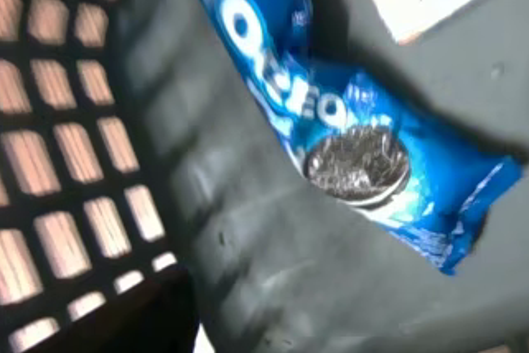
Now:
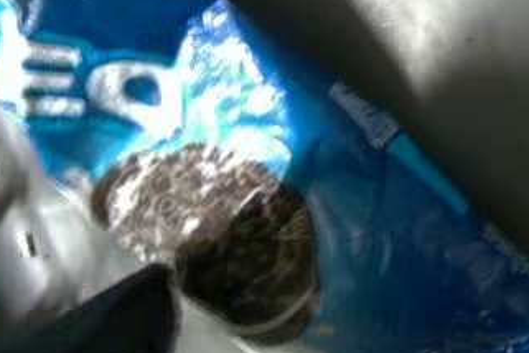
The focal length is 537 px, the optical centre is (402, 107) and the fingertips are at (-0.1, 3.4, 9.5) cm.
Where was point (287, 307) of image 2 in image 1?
[397, 181]
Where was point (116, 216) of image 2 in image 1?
[313, 169]
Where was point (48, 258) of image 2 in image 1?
[232, 244]
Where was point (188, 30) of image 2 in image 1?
[349, 82]
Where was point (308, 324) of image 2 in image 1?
[407, 185]
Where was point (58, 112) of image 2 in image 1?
[307, 117]
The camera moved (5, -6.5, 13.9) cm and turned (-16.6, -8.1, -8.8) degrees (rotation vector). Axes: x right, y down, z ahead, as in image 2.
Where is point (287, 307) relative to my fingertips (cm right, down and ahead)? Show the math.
Same point in image 1: (397, 181)
Lens distortion: small
With the camera's turn undone = (397, 181) rotated by (16.6, 8.1, 8.8) degrees = (474, 29)
Shift in y = 29 − 307 = -278 px
Pixels from centre = 29 − 107 = -78 px
Depth = (focal length × move down − pixels from centre × move ahead) / shift = (537 × (-6.5) − (-78) × 13.9) / (-278) = (-3490.5 − (-1084.2)) / (-278) = -2406.3 / (-278) = 8.7 cm
Right of the camera = (x − centre x) × depth / focal length = (287 − 402) × 8.7 / 537 = -1.9 cm
Down from the camera = (y − centre y) × depth / focal length = (307 − 107) × 8.7 / 537 = 3.2 cm
Offset = (right, down, depth) − fingertips = (-1.9, 3.2, 8.7) − (-0.1, 3.4, 9.5) = (-1.8, -0.2, -0.8) cm
Between the fingers? yes
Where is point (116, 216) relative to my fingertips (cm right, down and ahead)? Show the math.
Same point in image 1: (313, 169)
Lens distortion: small
With the camera's turn undone = (313, 169) rotated by (16.6, 8.1, 8.8) degrees = (393, 4)
Shift in x = 393 − 116 = 277 px
Pixels from centre = 393 − 402 = -9 px
Depth = (focal length × move right − pixels from centre × move ahead) / shift = (537 × 5 − (-9) × 13.9) / 277 = (2685 − (-125.1)) / 277 = 2810.1 / 277 = 10.1 cm
Right of the camera = (x − centre x) × depth / focal length = (116 − 402) × 10.1 / 537 = -5.4 cm
Down from the camera = (y − centre y) × depth / focal length = (216 − 107) × 10.1 / 537 = 2.1 cm
Offset = (right, down, depth) − fingertips = (-5.4, 2.1, 10.1) − (-0.1, 3.4, 9.5) = (-5.3, -1.3, 0.6) cm
Between the fingers? no
